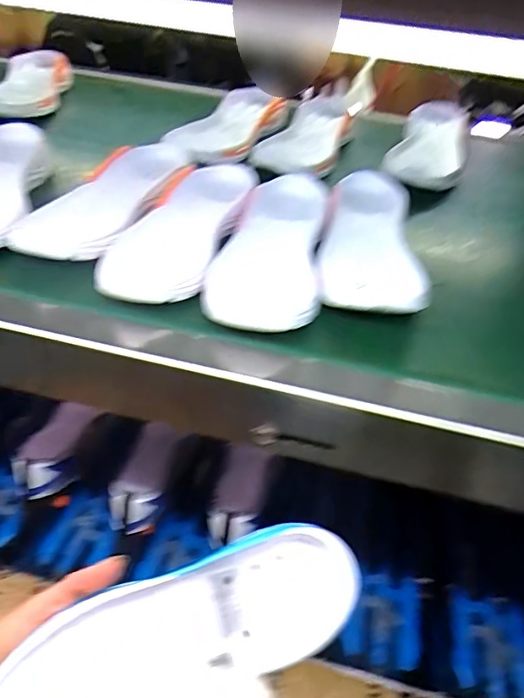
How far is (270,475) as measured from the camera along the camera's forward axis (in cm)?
74.7

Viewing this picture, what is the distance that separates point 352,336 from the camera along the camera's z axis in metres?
0.43

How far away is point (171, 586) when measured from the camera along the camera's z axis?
318 mm

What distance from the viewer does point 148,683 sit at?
29.5 centimetres

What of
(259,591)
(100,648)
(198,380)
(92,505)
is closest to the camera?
(100,648)

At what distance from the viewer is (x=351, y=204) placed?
0.56 meters

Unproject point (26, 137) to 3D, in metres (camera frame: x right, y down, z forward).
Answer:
(-0.301, -0.271, 0.641)

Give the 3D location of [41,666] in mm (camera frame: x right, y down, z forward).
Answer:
(-125, 180, 285)

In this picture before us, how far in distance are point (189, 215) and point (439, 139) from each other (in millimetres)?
463

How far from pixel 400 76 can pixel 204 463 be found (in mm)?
1078

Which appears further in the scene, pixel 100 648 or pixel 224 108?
pixel 224 108

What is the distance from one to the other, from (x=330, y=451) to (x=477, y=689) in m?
0.43

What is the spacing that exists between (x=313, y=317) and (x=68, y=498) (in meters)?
0.56

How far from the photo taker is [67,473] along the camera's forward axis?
2.317 ft

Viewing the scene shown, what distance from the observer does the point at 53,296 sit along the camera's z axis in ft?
1.47

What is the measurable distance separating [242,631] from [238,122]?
682 mm

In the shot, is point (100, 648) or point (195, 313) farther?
point (195, 313)

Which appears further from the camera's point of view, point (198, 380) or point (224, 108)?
point (224, 108)

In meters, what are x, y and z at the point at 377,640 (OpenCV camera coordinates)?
(0.147, 0.371, 0.637)

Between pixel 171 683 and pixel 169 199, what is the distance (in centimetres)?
44.0

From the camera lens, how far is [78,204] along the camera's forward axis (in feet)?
1.77

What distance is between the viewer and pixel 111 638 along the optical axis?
0.30 meters

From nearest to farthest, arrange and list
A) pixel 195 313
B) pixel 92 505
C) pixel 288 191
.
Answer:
pixel 195 313 < pixel 288 191 < pixel 92 505
